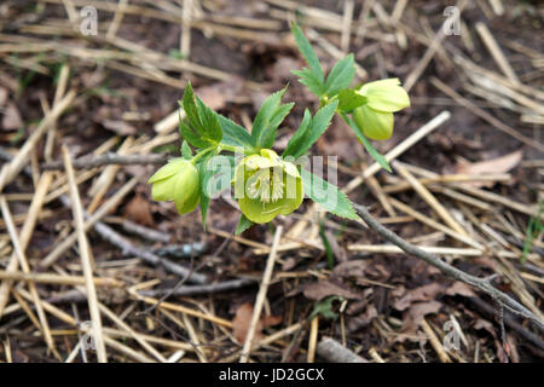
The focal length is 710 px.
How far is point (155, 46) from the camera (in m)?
0.706
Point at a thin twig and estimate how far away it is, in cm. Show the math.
Position in the image: (85, 261)
Edges: (63, 145), (102, 360)
Apparent span = √((102 - 63)² + (360 - 145)²) = 219 px
Actual span ≈ 15.8 cm
Distance = focal length × actual span / apparent span = 710 × 15.8 / 219 = 51.2 cm
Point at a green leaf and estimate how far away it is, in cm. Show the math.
Position in the image: (203, 192)
Edges: (204, 156), (204, 230)
Apparent span = 230 - 156 = 74 px
Actual span ≈ 4.4 cm
Distance = focal length × actual span / apparent span = 710 × 4.4 / 74 = 42.2 cm
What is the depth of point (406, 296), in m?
0.511
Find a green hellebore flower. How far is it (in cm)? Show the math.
Position in the image: (267, 186)
Edges: (246, 157), (288, 213)
Apparent span = √((288 - 246)² + (213 - 157)²) = 70 px
Actual span ≈ 4.0 cm
Distance = focal length × actual span / apparent span = 710 × 4.0 / 70 = 40.6 cm
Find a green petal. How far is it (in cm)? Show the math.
Position in the image: (271, 207)
Edges: (243, 213), (304, 197)
Apparent span = √((304 - 243)² + (213 - 197)²) = 63 px
Actual span ≈ 3.6 cm
Distance = focal length × actual span / apparent span = 710 × 3.6 / 63 = 40.6 cm
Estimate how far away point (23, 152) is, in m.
0.605
